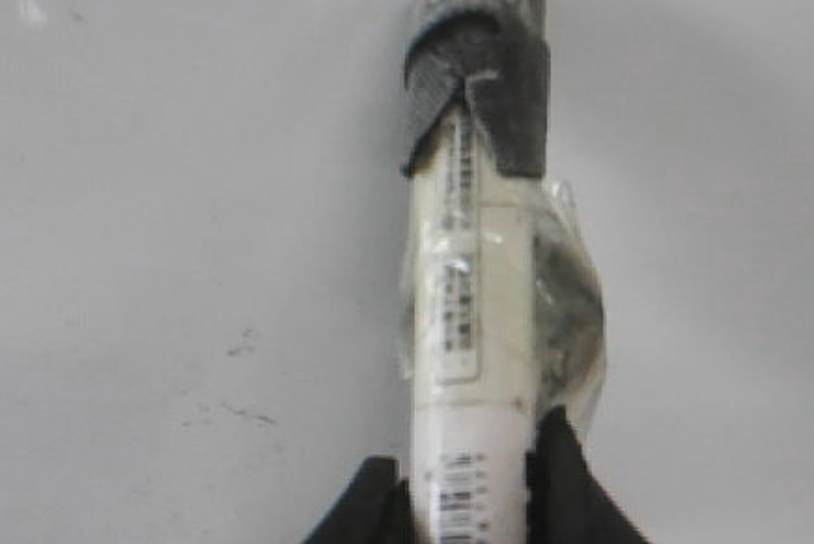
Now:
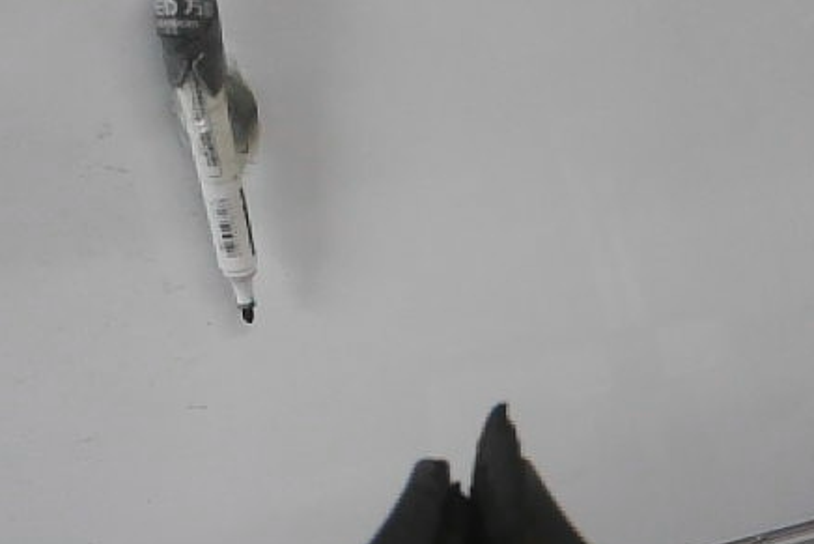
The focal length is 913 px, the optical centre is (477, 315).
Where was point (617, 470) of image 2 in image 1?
out of view
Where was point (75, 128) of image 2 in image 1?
[192, 333]
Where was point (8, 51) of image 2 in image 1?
[84, 178]
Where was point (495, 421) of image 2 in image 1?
on the gripper
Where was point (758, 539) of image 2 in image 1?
out of view
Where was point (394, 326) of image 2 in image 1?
out of view
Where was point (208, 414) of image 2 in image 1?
out of view
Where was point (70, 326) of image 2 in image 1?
out of view
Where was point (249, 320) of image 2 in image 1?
out of view
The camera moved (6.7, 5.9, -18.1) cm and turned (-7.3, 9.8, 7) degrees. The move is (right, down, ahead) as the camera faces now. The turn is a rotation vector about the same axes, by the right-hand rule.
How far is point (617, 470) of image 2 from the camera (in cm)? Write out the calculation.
Same point in image 1: out of view, so can't triangulate
Depth by eye ≈ 46.4 cm
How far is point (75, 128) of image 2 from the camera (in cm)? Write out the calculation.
Same point in image 1: (192, 333)
Lens distortion: small
Without the rotation = (192, 333) rotated by (7.3, -9.8, -7) degrees = (5, 261)
Parallax in y = 261 - 128 = 133 px
Pixels from centre = 261 - 315 = -54 px
Depth = (focal length * move down - pixels from centre * move ahead) / parallax = (913 * 5.9 - (-54) * (-18.1)) / 133 = (5386.7 - 977.4) / 133 = 4409.3 / 133 = 33.2 cm
